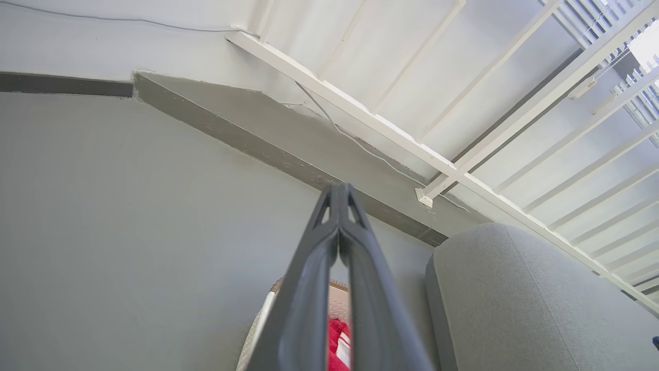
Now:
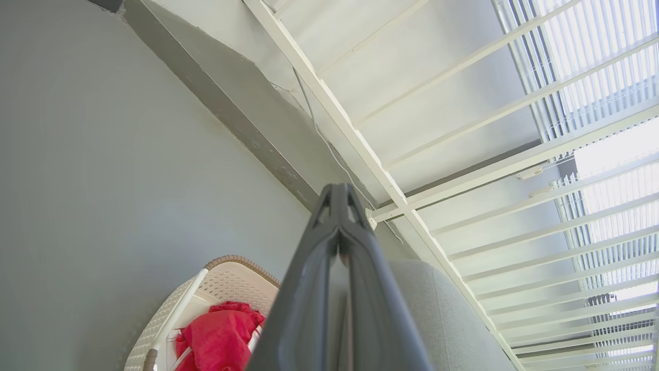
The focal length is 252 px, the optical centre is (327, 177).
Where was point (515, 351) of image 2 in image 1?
[639, 288]
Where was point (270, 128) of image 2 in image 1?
[294, 144]
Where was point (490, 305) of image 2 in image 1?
[590, 247]
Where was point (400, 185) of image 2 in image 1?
[443, 153]
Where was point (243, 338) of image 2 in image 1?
[330, 347]
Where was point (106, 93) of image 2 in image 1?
[146, 166]
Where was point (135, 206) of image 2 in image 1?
[198, 254]
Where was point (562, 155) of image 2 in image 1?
[614, 54]
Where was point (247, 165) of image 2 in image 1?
[285, 186]
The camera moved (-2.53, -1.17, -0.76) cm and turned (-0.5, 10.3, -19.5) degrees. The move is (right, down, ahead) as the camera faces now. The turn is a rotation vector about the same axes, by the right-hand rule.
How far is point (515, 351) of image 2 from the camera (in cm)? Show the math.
Match in image 1: (639, 288)
Lens distortion: too large to triangulate
Depth ~ 146.0 cm
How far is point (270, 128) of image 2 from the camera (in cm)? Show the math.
Match in image 1: (294, 144)
Lens distortion: small
With the camera's turn undone = (294, 144) rotated by (0.5, -10.3, 19.5) degrees = (261, 123)
Parallax in x = 261 - 270 = -9 px, too small to triangulate
Depth ~ 76.8 cm
